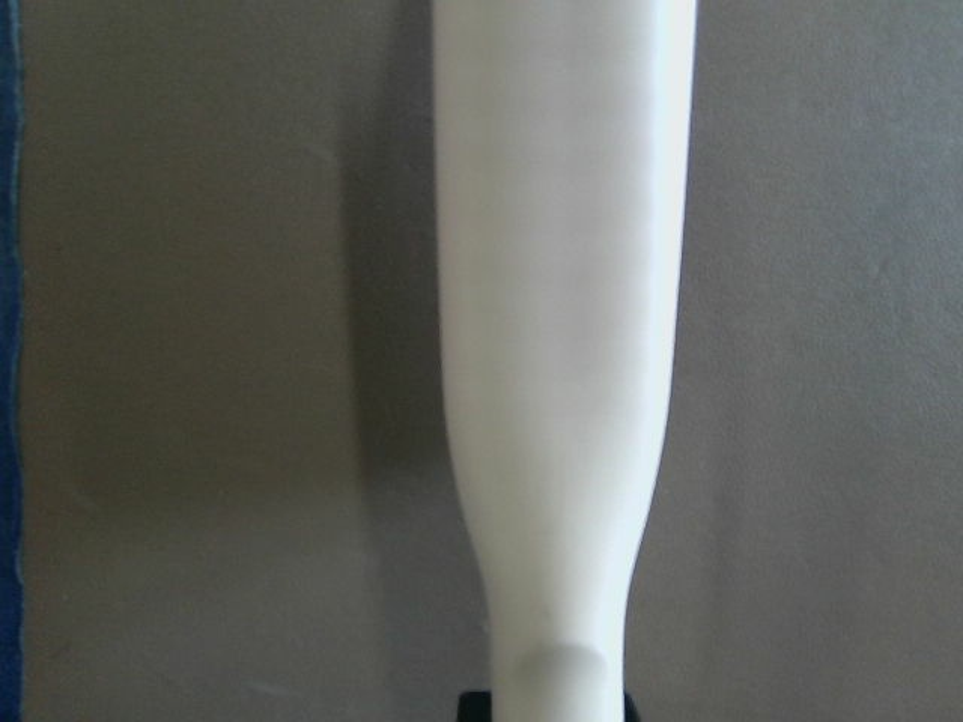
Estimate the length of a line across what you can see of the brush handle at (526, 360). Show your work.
True span: about 3.7 cm
Endpoints: (443, 360), (671, 360)
Apparent span = 671 - 443 = 228 px
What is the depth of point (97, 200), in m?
0.17
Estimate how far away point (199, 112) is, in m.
0.17
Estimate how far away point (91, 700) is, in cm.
18.9
